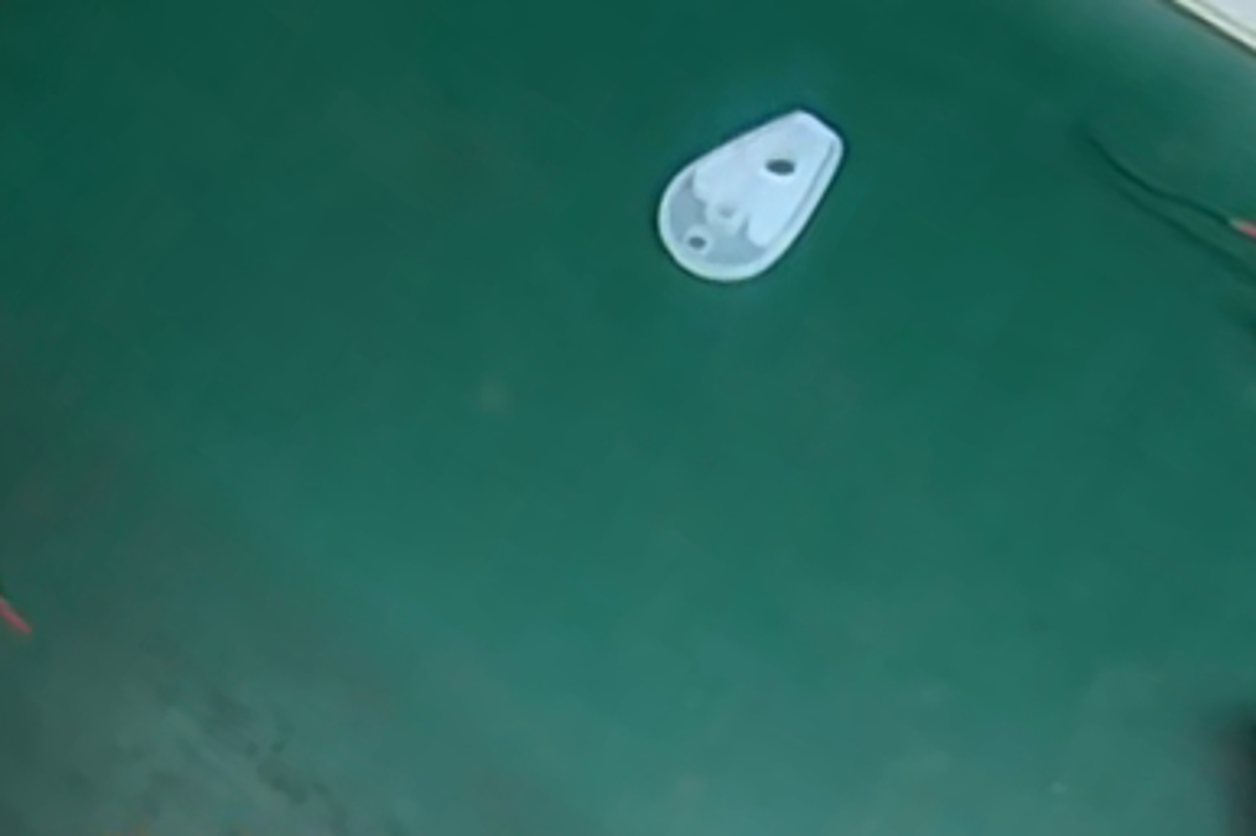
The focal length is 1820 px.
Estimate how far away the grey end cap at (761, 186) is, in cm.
31.2
